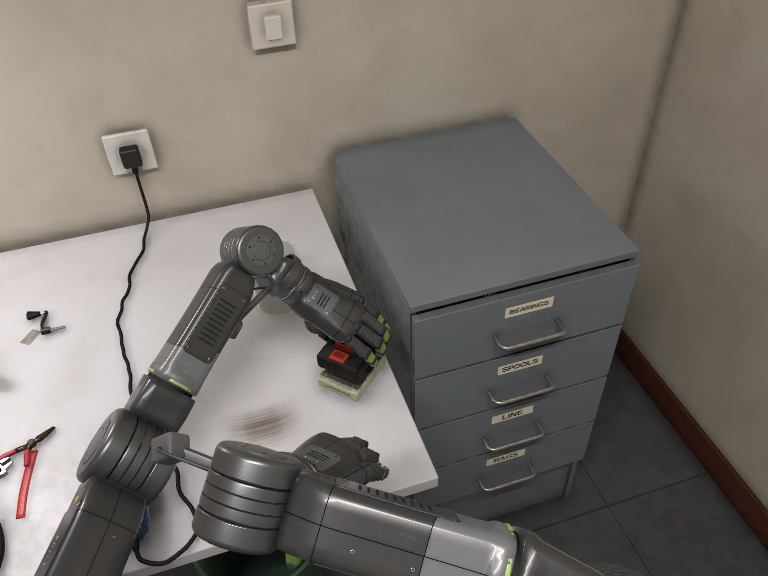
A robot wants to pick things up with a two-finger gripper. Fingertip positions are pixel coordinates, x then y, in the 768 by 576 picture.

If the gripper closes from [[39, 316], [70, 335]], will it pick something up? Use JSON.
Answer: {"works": false, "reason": "finger_hits_object"}

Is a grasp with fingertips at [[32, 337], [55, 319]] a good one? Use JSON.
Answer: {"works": true}

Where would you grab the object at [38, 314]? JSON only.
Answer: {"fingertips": [[42, 341], [44, 307]]}

